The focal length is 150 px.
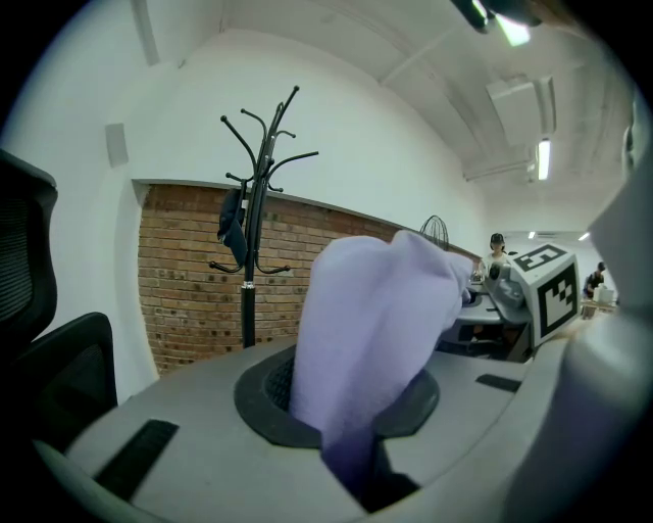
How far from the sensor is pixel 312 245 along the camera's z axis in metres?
1.033

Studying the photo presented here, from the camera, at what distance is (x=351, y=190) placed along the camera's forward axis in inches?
38.19

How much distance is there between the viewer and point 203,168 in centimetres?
58.4

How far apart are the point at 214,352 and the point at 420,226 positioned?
6.421 ft

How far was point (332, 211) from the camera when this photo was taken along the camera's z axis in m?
1.082

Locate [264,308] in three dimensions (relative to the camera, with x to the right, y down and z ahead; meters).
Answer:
(-0.403, 0.313, 0.911)

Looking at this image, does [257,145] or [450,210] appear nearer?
[257,145]

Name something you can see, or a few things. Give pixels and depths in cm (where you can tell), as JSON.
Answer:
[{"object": "lilac cloth", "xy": [372, 337]}, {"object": "coat rack", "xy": [252, 219], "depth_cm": 47.9}]

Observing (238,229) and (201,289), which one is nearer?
(238,229)

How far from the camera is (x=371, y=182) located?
3.420ft

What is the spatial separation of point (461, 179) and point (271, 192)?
9.574 ft

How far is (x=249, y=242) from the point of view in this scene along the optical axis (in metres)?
0.482

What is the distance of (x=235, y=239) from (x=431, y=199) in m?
1.800

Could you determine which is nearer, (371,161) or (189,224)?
(189,224)

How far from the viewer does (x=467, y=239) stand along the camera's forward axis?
2004mm

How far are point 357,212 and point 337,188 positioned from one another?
223 mm

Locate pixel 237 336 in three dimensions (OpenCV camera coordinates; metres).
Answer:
(-0.577, 0.488, 0.834)

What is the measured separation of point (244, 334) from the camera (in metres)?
0.491
